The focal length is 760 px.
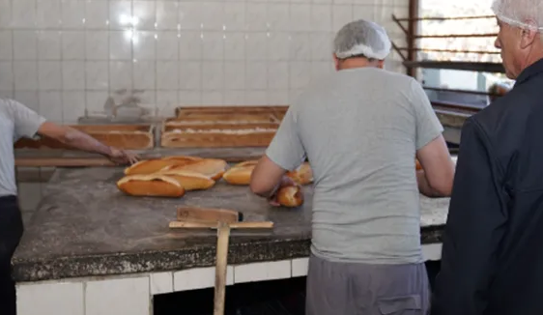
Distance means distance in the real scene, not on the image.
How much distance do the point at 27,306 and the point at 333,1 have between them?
14.1 ft

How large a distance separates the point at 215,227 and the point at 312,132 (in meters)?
0.43

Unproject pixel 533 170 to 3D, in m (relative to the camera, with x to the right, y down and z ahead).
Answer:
(0.57, 0.03, 1.65)

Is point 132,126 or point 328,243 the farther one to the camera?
point 132,126

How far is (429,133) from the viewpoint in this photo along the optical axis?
7.91ft

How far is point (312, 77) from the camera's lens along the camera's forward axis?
5.98 m

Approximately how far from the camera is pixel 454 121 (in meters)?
5.41

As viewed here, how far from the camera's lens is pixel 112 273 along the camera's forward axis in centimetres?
216

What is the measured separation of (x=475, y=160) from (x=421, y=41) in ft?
14.6

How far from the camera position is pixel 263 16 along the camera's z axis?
19.0ft

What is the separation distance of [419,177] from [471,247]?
38.5 inches

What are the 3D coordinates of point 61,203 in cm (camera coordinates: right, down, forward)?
(-78, 17, 284)

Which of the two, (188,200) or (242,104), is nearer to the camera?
(188,200)

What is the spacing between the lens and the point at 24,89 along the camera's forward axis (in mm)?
5450

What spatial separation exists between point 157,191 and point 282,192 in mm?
501

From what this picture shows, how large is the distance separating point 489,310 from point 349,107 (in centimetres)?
81

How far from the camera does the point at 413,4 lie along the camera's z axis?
6.00 m

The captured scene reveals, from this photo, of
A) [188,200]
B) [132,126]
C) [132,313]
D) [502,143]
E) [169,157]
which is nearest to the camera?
[502,143]

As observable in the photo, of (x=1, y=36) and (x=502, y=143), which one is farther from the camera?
(x=1, y=36)

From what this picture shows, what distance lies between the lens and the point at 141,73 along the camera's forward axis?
18.4 ft

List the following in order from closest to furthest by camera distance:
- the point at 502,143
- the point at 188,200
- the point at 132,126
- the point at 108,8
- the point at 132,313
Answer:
the point at 502,143 < the point at 132,313 < the point at 188,200 < the point at 132,126 < the point at 108,8

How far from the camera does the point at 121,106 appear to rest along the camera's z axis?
5.59m

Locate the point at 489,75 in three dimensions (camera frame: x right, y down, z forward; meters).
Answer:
(1.56, -0.58, 5.41)
